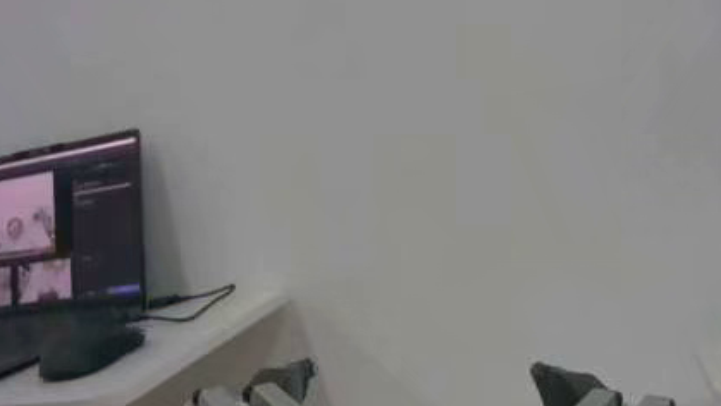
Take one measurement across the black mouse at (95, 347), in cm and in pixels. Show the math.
Real span ≈ 9.9 cm
Opposite edges: (39, 367), (142, 332)
Span in pixels = sqrt((142 - 39)^2 + (367 - 332)^2) = 109 px
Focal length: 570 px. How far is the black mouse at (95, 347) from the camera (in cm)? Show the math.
Depth = focal length * real span / span in pixels = 570 * 9.9 / 109 = 51.8 cm
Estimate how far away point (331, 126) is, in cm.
75.4
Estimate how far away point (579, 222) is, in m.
0.685
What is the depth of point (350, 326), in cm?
77.3
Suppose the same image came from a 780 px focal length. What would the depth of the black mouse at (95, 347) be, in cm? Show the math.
Depth = focal length * real span / span in pixels = 780 * 9.9 / 109 = 70.8 cm
